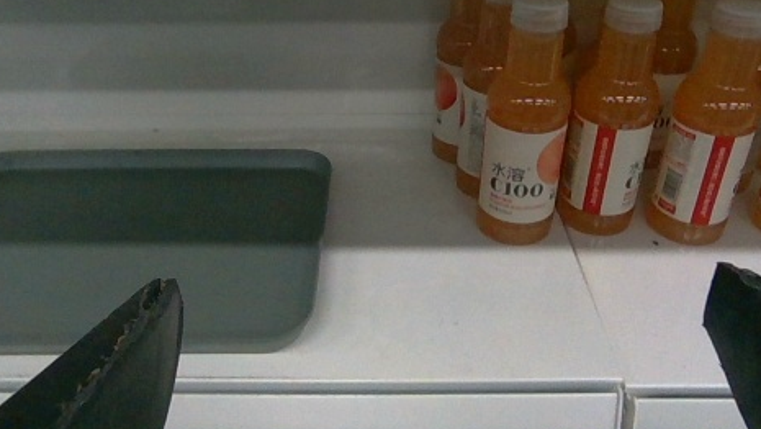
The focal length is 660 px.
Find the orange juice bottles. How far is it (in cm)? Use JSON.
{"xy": [619, 128], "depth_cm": 48.7}
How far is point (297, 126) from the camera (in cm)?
68.7
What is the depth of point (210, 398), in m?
0.40
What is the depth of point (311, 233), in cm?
53.7
